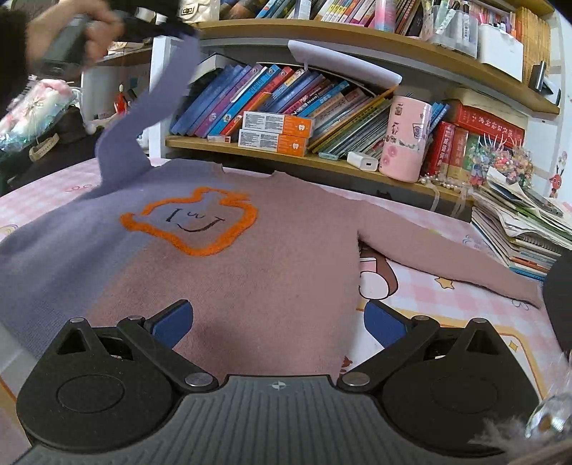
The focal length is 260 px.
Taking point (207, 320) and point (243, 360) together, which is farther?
point (207, 320)

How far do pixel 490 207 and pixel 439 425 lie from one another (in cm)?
44.4

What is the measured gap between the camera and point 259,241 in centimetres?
26.9

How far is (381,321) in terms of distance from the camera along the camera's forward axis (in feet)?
0.354

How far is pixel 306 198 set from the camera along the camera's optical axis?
0.381 metres

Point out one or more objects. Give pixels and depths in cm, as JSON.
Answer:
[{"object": "mauve sleeve", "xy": [446, 258], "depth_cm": 29.0}, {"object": "sweater", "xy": [250, 258], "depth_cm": 24.3}, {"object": "bookshelf", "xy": [321, 157], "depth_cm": 53.8}, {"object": "pink cup", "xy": [408, 139], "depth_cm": 42.6}]

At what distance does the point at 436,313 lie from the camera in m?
0.206

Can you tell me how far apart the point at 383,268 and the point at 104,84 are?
1.028m

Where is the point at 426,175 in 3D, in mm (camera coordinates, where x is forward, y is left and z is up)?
(470, -304, 127)

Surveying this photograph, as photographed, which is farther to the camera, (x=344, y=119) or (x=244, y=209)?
(x=344, y=119)

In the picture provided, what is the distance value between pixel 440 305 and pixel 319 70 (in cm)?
50.3

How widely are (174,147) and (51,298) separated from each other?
532mm

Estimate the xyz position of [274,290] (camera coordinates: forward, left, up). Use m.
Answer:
(0.210, 0.002, -0.041)

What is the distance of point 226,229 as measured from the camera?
0.935 ft

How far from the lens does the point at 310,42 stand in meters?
0.485

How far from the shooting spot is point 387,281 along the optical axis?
246mm

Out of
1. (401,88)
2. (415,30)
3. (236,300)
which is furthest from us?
(401,88)

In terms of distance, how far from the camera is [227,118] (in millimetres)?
580
